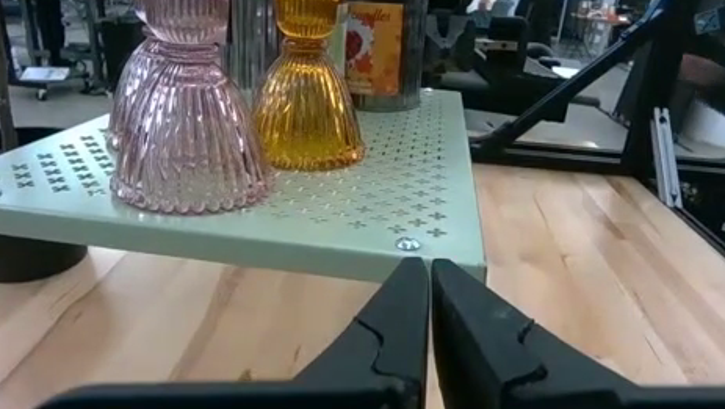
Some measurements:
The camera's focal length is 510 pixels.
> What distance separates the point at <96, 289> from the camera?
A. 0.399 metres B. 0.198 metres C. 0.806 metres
A.
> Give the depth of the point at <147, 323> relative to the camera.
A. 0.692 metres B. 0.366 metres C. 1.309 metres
B.
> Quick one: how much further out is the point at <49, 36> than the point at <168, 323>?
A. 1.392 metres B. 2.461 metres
B.
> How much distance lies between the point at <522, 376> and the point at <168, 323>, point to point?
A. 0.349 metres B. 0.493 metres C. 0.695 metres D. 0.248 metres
A.
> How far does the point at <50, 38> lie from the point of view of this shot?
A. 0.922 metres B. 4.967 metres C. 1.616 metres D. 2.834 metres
D.
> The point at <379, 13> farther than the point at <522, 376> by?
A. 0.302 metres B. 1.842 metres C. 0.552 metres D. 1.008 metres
A.
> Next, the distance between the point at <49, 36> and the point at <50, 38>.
0.010 metres
